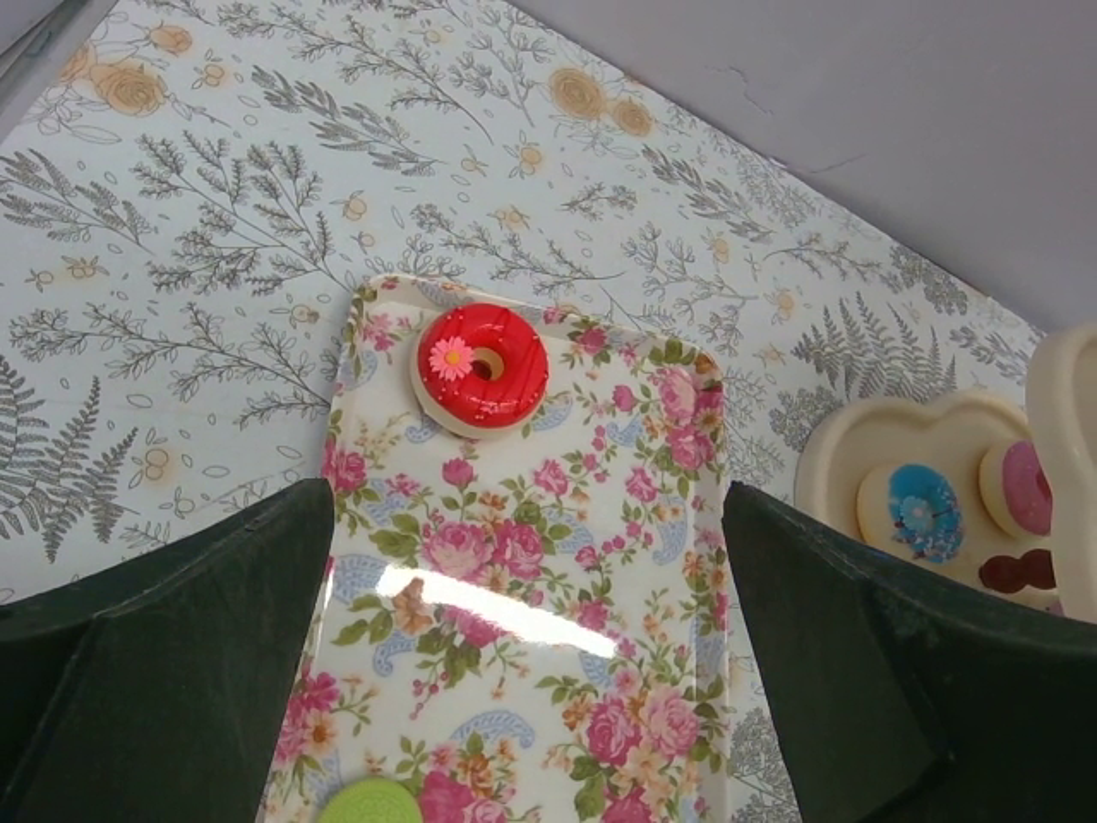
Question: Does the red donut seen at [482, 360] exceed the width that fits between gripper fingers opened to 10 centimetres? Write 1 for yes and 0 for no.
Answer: 0

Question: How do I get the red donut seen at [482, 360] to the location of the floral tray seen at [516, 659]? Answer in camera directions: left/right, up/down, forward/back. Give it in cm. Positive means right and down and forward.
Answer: (1.7, 14.2, -0.8)

